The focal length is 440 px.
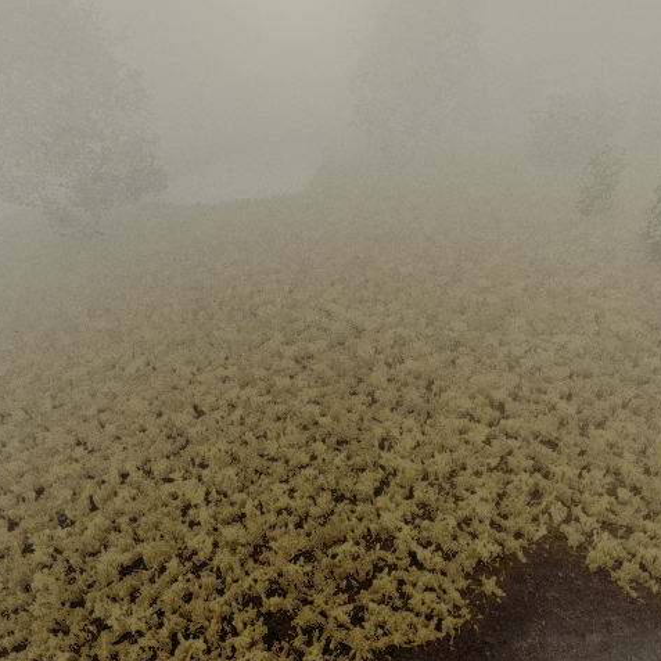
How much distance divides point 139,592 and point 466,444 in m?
9.02

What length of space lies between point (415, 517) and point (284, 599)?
355 centimetres

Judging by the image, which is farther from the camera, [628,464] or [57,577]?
[628,464]

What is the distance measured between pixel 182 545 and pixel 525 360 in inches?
459

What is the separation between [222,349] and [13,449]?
7.80m

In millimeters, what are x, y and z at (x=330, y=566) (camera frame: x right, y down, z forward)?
(-6, 5189, 9278)

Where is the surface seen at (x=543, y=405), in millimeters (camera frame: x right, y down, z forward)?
(6013, 2180, 12838)

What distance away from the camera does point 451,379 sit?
47.1 ft

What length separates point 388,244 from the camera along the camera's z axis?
25660mm

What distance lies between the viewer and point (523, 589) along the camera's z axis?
28.4 feet

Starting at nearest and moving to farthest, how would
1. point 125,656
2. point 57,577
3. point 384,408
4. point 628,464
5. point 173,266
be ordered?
point 125,656
point 57,577
point 628,464
point 384,408
point 173,266

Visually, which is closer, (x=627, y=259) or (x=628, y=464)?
(x=628, y=464)

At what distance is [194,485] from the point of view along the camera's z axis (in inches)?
443

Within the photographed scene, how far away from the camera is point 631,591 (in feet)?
27.8

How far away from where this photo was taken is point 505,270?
2130cm

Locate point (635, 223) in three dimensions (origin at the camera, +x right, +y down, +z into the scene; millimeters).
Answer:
(15073, -5144, 23795)

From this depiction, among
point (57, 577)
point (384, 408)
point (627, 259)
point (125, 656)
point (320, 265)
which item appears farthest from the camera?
point (320, 265)

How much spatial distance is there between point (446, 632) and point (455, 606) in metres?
0.56

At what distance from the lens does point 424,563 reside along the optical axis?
29.8ft

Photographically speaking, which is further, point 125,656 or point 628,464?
point 628,464

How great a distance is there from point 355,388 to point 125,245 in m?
24.4
